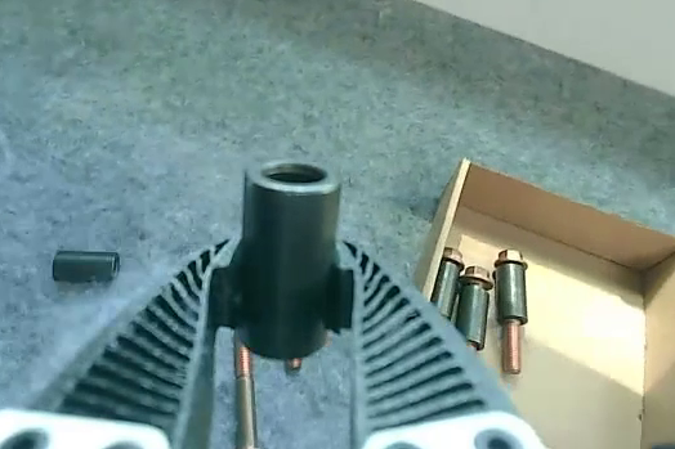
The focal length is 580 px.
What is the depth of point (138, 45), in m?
0.46
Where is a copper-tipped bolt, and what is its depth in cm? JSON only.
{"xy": [512, 292], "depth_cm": 35.6}
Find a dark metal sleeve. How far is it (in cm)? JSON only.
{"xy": [74, 266], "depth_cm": 33.7}
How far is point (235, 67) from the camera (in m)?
0.46
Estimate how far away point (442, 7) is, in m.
0.54
